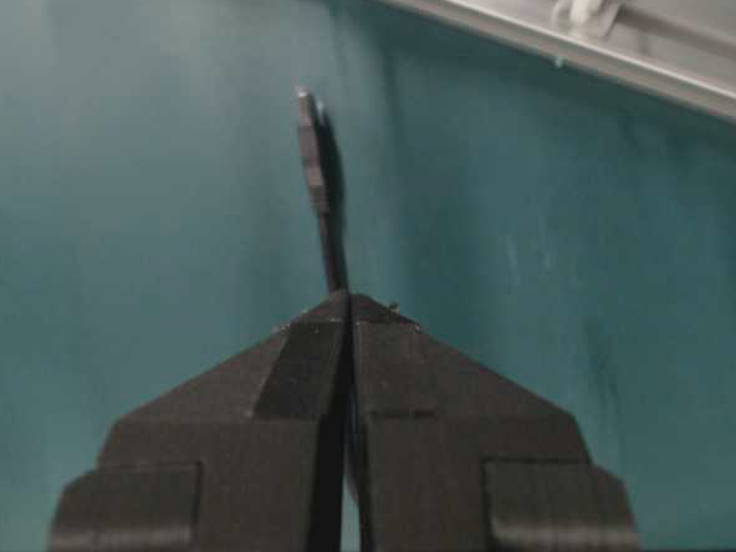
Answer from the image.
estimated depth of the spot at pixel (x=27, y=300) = 354 mm.
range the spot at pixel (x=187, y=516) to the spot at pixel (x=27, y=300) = 315 mm.
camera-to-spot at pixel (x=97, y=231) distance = 348 mm.
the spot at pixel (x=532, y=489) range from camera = 73 mm.
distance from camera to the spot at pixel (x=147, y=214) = 344 mm.
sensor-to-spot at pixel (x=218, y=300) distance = 336 mm.
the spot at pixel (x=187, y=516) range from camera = 69 mm.
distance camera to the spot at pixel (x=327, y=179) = 330 mm.
